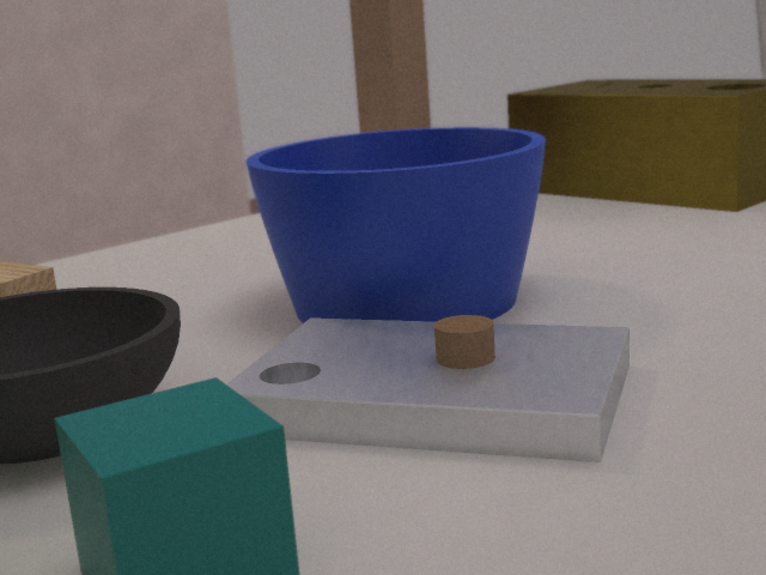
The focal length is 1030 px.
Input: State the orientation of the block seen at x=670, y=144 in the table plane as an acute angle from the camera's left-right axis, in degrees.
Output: 46°
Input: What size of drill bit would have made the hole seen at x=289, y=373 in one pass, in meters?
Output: 0.02 metres
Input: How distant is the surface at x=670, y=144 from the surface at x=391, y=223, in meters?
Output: 0.24 metres
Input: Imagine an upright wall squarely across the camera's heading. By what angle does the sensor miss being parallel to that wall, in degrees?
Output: 15°
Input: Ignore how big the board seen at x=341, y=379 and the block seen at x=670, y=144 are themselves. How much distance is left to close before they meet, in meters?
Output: 0.23 metres
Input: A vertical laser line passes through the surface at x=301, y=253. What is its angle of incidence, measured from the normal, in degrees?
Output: 77°
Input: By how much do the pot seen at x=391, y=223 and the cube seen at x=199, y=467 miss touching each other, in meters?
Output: 0.12 metres
